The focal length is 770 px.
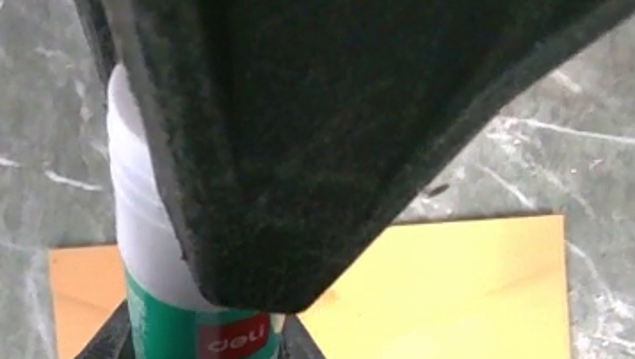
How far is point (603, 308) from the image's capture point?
1.073ft

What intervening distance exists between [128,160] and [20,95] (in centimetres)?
28.6

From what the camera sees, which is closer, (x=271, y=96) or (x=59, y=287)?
(x=271, y=96)

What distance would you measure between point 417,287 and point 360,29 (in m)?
0.283

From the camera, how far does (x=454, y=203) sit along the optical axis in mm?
331

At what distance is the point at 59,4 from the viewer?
344 mm

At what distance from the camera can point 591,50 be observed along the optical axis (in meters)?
0.333

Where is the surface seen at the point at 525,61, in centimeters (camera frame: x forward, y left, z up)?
(5.3, -1.4, 0.8)

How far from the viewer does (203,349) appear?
0.323ft

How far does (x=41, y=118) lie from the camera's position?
1.120 feet

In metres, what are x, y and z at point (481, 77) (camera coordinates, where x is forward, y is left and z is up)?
(0.053, -0.011, 0.007)

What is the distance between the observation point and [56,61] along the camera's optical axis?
0.343 meters

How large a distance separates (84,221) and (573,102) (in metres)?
0.217

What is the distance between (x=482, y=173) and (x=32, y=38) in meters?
0.209

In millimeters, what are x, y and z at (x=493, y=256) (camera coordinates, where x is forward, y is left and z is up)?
(324, -72, -32)

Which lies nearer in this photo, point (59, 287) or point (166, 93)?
point (166, 93)

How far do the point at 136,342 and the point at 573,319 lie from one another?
261 millimetres

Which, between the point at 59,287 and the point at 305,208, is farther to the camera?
the point at 59,287

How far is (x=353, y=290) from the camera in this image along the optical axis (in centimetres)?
32.6

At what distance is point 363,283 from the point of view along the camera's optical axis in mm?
327
